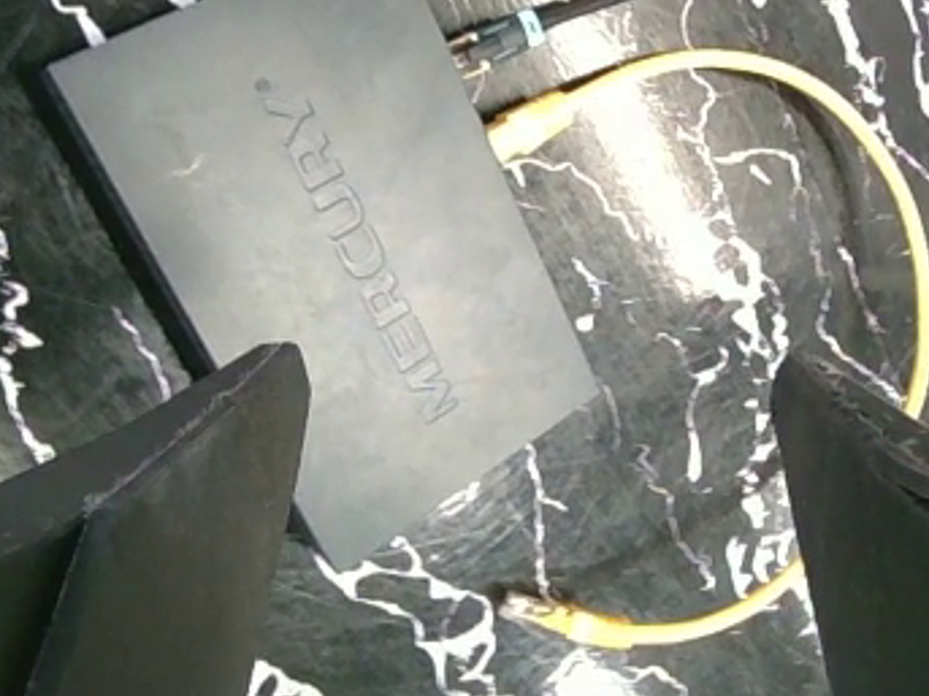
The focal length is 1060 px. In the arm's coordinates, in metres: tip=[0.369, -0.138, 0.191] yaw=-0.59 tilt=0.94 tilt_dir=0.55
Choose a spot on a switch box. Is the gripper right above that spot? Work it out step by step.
Switch box: at (323, 245)
Where the gripper would land: (258, 291)
Error right in the picture ≈ 0.018 m
Error up in the picture ≈ 0.012 m
Picture right, in the arm's axes = (cos(yaw), sin(yaw)) = (cos(-0.59), sin(-0.59)) = (0.831, -0.556)
Picture up, in the arm's axes = (-sin(yaw), cos(yaw)) = (0.556, 0.831)
Move = error right * picture right + error up * picture up = 0.018 * (0.831, -0.556) + 0.012 * (0.556, 0.831) = (0.022, 0.000) m
Goal = tip + move = (0.369, -0.138) + (0.022, 0.000) = (0.391, -0.138) m
Distance to move = sqrt(0.022^2 + 0.000^2) = 0.022 m
Lined up (within 0.02 m)? 0.022 >= 0.02, so no
